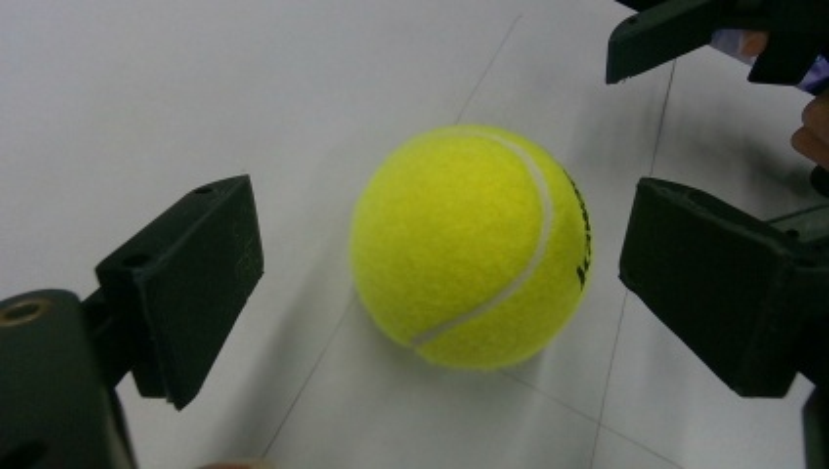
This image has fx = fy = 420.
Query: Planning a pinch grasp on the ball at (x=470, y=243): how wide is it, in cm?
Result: Best guess: 6 centimetres.
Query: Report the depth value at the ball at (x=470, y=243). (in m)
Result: Maybe 0.09 metres.
